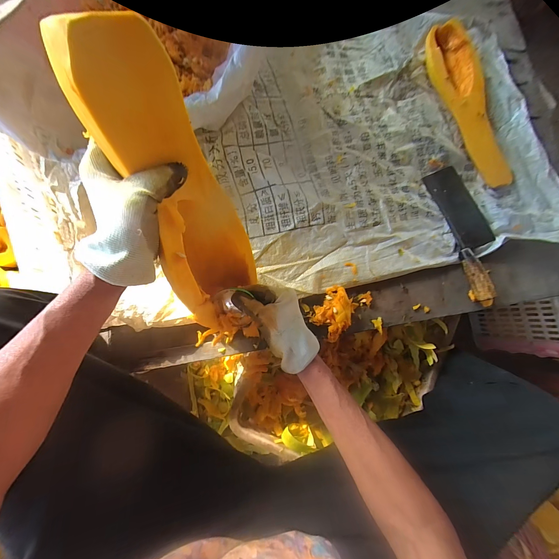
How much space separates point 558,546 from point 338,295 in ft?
2.114

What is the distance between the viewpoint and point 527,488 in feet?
0.951

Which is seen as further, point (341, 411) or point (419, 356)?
point (419, 356)

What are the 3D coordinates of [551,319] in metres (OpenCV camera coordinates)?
(0.615, 0.091, 0.568)

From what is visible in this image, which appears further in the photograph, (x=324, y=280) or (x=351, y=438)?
(x=324, y=280)

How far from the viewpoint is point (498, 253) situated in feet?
1.530

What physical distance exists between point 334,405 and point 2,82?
1.804 ft

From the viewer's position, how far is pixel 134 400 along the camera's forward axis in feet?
1.005

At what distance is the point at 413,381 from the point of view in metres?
0.511

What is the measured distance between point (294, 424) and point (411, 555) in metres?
0.254

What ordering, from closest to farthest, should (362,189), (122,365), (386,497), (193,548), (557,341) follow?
(193,548)
(386,497)
(122,365)
(362,189)
(557,341)

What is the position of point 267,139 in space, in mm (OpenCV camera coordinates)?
(-21, -244, 437)

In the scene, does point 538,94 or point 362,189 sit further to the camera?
point 538,94

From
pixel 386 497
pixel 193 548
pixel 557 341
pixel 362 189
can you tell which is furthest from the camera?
pixel 557 341

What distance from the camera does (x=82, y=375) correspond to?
0.263m

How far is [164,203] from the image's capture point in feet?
0.777

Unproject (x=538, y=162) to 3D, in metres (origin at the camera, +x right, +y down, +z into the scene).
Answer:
(0.472, -0.214, 0.458)

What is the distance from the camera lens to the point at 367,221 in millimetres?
445

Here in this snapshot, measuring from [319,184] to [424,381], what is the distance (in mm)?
441

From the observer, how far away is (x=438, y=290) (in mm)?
460

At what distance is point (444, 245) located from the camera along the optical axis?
45.9 centimetres

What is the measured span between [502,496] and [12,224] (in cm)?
81.0

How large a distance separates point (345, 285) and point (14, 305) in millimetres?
422
